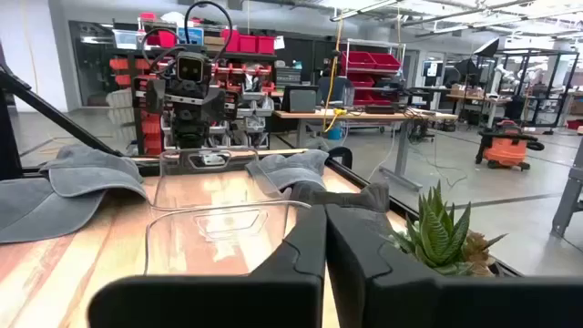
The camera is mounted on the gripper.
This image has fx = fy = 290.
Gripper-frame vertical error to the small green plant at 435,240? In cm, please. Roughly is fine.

down by 12

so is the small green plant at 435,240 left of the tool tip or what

No

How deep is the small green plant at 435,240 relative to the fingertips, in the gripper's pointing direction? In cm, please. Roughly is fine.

15

